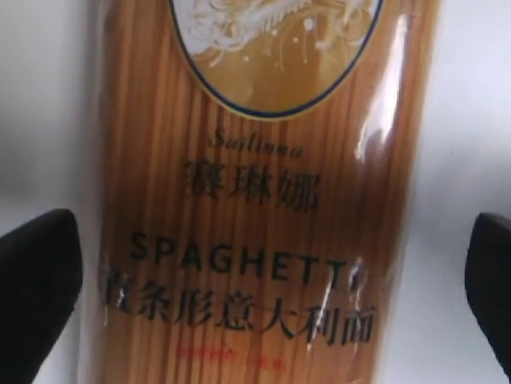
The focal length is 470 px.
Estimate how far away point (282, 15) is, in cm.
11.7
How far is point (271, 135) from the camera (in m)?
0.121
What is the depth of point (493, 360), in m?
0.168
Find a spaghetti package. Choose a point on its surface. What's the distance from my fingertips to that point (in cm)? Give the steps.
Where the fingertips would meet: pixel (273, 271), depth ~ 12.0 cm
Spaghetti package: pixel (267, 49), depth ~ 11.8 cm
Forward = object depth - fingertip depth = 11.8 - 12.0 = -0.2 cm
Right of the fingertips ~ -0.2 cm
Down from the fingertips ~ -5.5 cm
Straight-line distance = sqrt(forward**2 + right**2 + down**2) = sqrt((-0.2)**2 + (-0.2)**2 + (-5.5)**2) = 5.5 cm
